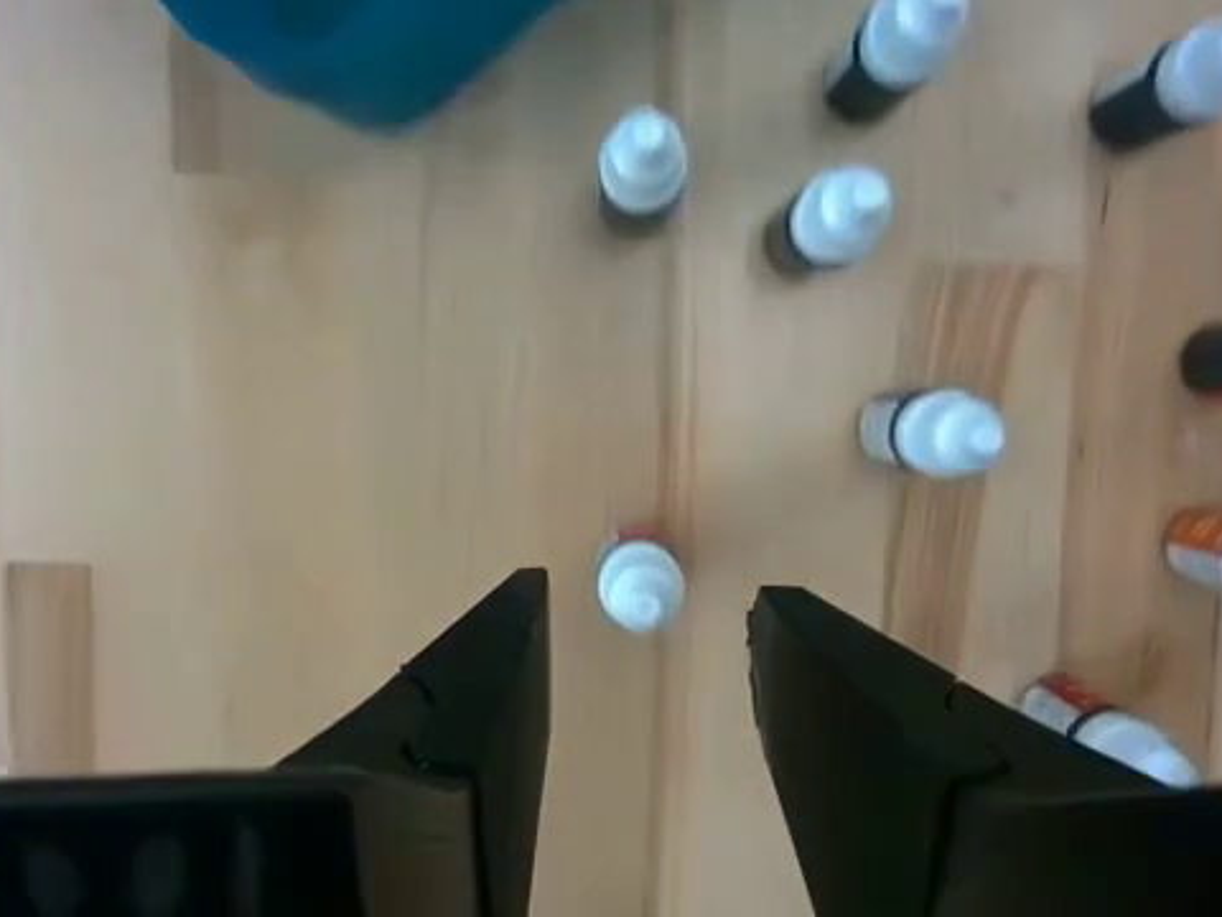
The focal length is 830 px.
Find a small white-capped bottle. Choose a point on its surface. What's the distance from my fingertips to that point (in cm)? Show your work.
Where the fingertips would meet: at (661, 610), depth ≈ 11.0 cm
Small white-capped bottle: at (930, 431), depth ≈ 16.2 cm
Forward = object depth - fingertip depth = 16.2 - 11.0 = 5.2 cm
Right of the fingertips ≈ 5.8 cm
Down from the fingertips ≈ -2.6 cm
Distance = √(forward² + right² + down²) = √(5.2² + 5.8² + (-2.6)²) = 8.2 cm
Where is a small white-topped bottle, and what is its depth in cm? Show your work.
Position in the image: (642, 149)
Opposite edges: (599, 170), (688, 170)
Span in pixels = 688 - 599 = 89 px
True span ≈ 1.7 cm
Distance = focal length × true span / span in pixels = 830 × 1.7 / 89 = 15.9 cm
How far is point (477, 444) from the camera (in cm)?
20.0
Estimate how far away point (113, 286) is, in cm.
19.8
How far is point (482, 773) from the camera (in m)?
0.062
